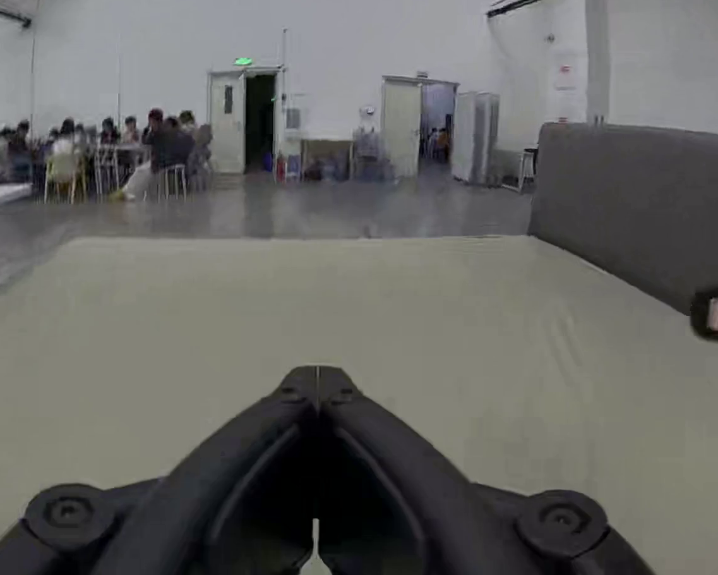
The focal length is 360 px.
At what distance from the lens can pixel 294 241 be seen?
4.341ft

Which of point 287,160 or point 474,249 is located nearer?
point 474,249

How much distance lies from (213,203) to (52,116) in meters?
5.39

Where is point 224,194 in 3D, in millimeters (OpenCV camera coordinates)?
(-1963, -1323, 4850)

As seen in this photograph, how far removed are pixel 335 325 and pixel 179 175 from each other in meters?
4.84

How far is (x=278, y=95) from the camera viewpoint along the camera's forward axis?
620.0 cm

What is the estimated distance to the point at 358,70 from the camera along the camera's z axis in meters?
6.29

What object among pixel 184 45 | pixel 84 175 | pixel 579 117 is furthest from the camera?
pixel 579 117

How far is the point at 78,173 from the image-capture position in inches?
154.59

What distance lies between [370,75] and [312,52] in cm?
128.2

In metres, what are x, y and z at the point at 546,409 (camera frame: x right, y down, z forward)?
(0.316, 0.216, 0.547)

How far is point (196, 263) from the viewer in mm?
1056

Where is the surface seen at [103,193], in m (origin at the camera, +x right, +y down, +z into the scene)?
(-3.896, -1.286, 4.417)

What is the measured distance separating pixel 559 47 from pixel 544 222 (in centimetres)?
818.3

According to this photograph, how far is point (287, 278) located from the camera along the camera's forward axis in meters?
1.01

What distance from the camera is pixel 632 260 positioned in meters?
0.98

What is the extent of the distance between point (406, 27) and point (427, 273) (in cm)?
727.2

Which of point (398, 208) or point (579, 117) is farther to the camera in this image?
point (579, 117)

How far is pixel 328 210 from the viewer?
433.2 cm

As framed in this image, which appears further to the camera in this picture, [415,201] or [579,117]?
[579,117]

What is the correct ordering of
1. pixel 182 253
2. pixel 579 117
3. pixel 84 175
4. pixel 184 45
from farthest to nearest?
pixel 579 117 → pixel 184 45 → pixel 84 175 → pixel 182 253

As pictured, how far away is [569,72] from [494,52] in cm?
185.8

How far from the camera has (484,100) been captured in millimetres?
5964
